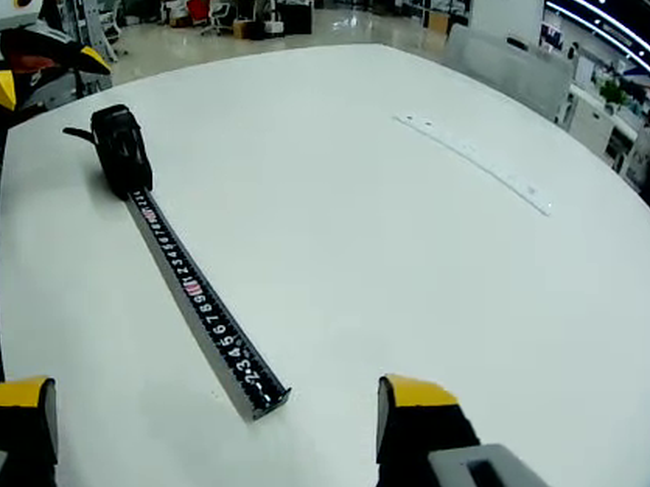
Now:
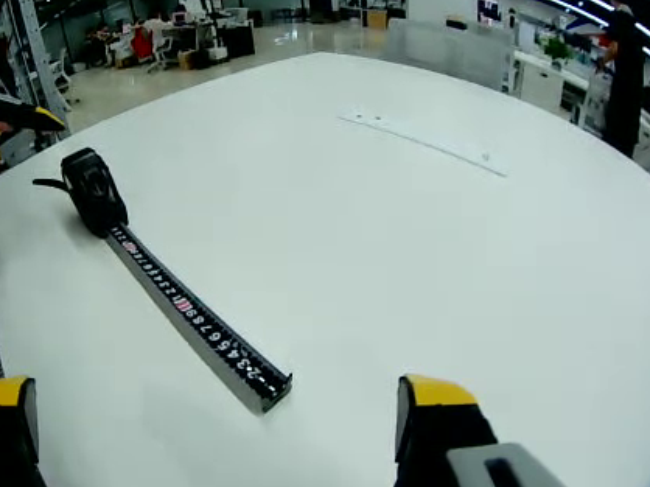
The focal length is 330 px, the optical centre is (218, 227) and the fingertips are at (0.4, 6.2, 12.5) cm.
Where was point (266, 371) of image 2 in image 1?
[265, 379]
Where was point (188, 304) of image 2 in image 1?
[199, 288]
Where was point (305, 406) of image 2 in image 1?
[298, 422]
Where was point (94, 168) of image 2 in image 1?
[124, 127]
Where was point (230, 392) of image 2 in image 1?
[225, 394]
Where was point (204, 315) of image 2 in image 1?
[213, 303]
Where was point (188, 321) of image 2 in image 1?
[195, 307]
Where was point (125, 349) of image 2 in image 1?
[125, 324]
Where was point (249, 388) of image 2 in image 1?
[244, 393]
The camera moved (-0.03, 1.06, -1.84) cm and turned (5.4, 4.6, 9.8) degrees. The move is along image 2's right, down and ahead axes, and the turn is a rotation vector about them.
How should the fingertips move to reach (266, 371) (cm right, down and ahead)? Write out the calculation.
In image 1: (265, 379)
Lens distortion: large, but it has little effect on this depth
Without the rotation = (265, 379) rotated by (-5.4, -4.6, -9.8) degrees = (269, 408)
Parallax in y = 408 - 371 = 37 px
Pixels from centre = 408 - 227 = 181 px
Depth = (focal length · move down - pixels from centre · move ahead) / parallax = (330 · 1.06 - 181 · (-1.84)) / 37 = (349.8 - (-333.04)) / 37 = 682.84 / 37 = 18.5 cm
Right of the camera ≈ 2.9 cm
Down from the camera ≈ 8.7 cm
From the fingertips = (right, down, depth) - fingertips = (2.9, 8.7, 18.5) - (0.4, 6.2, 12.5) = (2.5, 2.5, 6.0) cm
Between the fingers? no
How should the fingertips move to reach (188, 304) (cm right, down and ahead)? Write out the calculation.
In image 1: (199, 288)
Lens distortion: small
Without the rotation = (199, 288) rotated by (-5.4, -4.6, -9.8) degrees = (185, 326)
Parallax in y = 326 - 304 = 22 px
Pixels from centre = 326 - 227 = 99 px
Depth = (focal length · move down - pixels from centre · move ahead) / parallax = (330 · 1.06 - 99 · (-1.84)) / 22 = (349.8 - (-182.16)) / 22 = 531.96 / 22 = 24.2 cm
Right of the camera = (x - centre x) · depth / focal length = (188 - 218) · 24.2 / 330 = -2.2 cm
Down from the camera = (y - centre y) · depth / focal length = (304 - 227) · 24.2 / 330 = 5.6 cm
From the fingertips = (right, down, depth) - fingertips = (-2.2, 5.6, 24.2) - (0.4, 6.2, 12.5) = (-2.6, -0.6, 11.7) cm
Between the fingers? no
